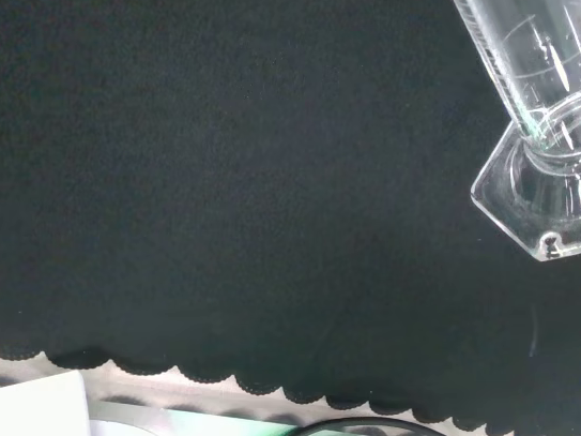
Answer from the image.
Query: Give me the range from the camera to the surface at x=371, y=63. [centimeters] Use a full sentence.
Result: Relative to the camera, the surface at x=371, y=63 sits at a depth of 31.4 cm.
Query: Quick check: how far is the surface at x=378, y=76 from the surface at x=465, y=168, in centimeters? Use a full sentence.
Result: Between the surface at x=378, y=76 and the surface at x=465, y=168, the distance is 8.1 cm.
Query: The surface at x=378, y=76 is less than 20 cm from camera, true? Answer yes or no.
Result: no
